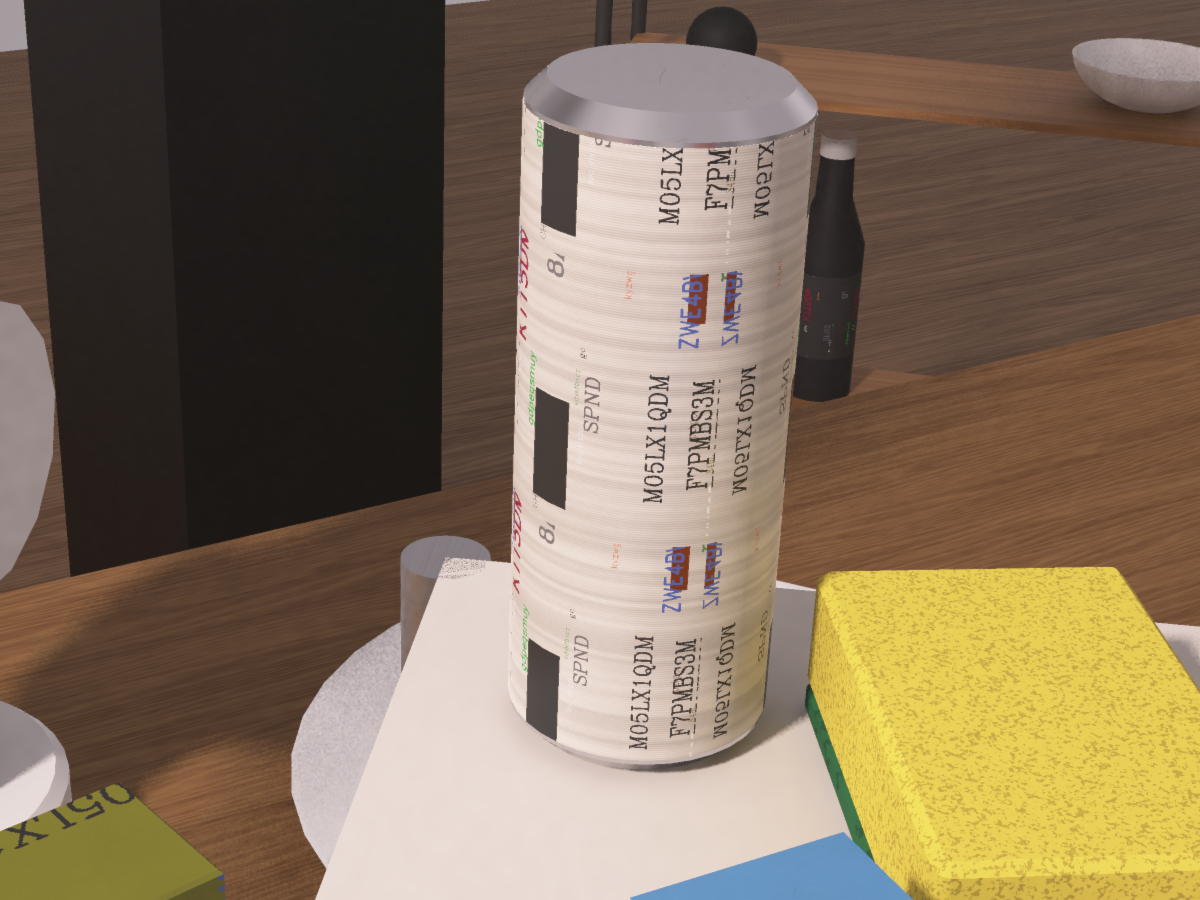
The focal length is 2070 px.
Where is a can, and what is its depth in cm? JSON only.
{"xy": [653, 394], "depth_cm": 37.0}
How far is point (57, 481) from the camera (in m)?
2.864
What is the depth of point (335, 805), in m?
0.693
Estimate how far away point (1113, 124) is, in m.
1.587
